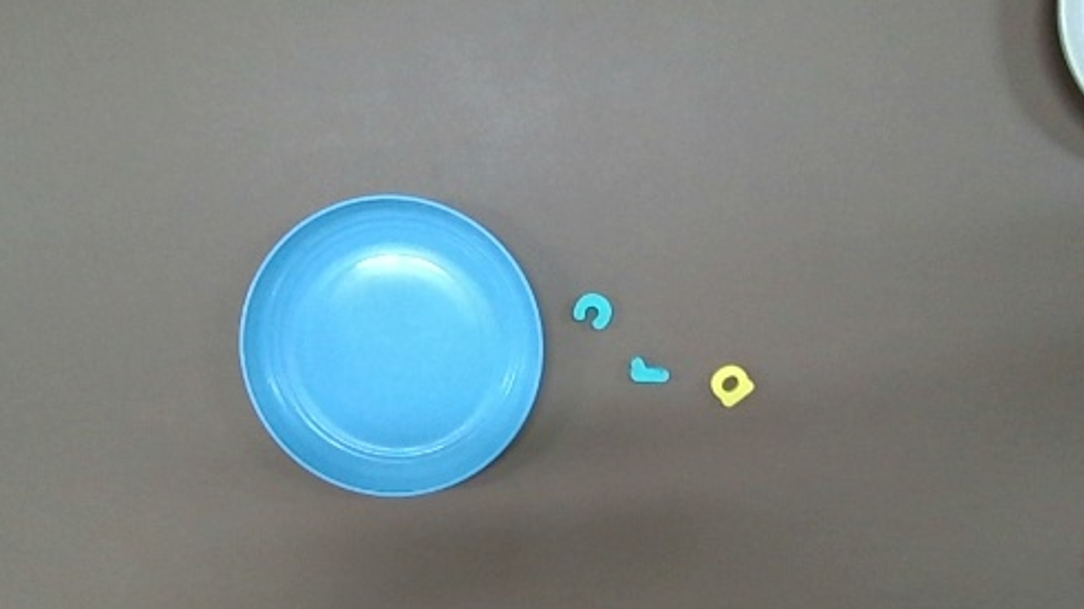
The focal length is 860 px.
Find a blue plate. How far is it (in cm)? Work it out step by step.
Pixel: (391, 345)
Endpoints: (239, 345), (544, 345)
Size in pixels = 544 - 239 = 305 px
True size: about 20.1 cm
Depth = focal length * true size / size in pixels = 860 * 20.1 / 305 = 56.7 cm
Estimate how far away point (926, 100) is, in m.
0.55
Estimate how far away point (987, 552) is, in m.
0.59
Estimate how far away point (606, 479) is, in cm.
59.0
